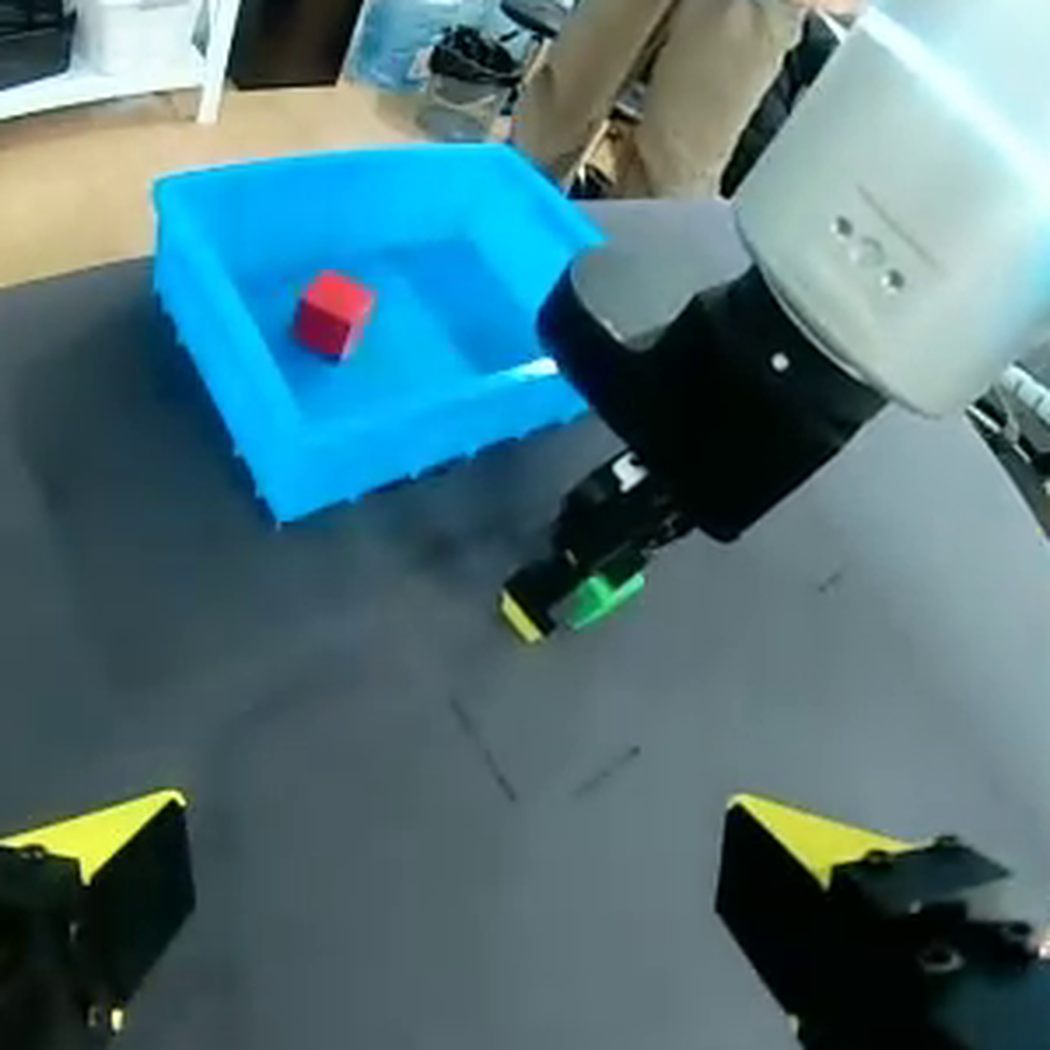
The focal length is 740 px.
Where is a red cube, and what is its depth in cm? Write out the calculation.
Position in the image: (330, 316)
Endpoints: (315, 354), (346, 276)
Apparent size = sqrt((346 - 315)^2 + (354 - 276)^2) = 84 px
True size ≈ 4.2 cm
Distance from the camera = focal length * true size / apparent size = 740 * 4.2 / 84 = 37.0 cm
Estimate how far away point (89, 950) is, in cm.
6.9
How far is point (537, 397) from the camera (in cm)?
34.4
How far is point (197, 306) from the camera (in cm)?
29.9
